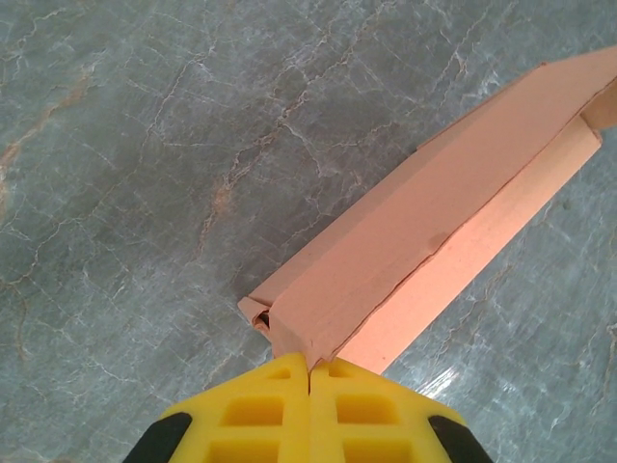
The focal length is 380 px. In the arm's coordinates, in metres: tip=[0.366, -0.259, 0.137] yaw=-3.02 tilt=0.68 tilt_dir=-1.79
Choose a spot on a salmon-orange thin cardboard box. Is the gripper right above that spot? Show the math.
Salmon-orange thin cardboard box: at (369, 284)
Spot straight below the gripper: (254, 334)
Gap right in the picture ≈ 0.015 m
Gap up in the picture ≈ 0.021 m
Picture right, in the arm's axes = (cos(yaw), sin(yaw)) = (cos(-3.02), sin(-3.02)) = (-0.993, -0.121)
Picture up, in the arm's axes = (-sin(yaw), cos(yaw)) = (0.121, -0.993)
Move = gap right * picture right + gap up * picture up = 0.015 * (-0.993, -0.121) + 0.021 * (0.121, -0.993) = (-0.012, -0.023) m
New position = tip + move = (0.366, -0.259) + (-0.012, -0.023) = (0.354, -0.282) m
Distance to move = sqrt((-0.012)^2 + (-0.023)^2) = 0.026 m
Lined up (within 0.02 m)? 0.026 >= 0.02, so no
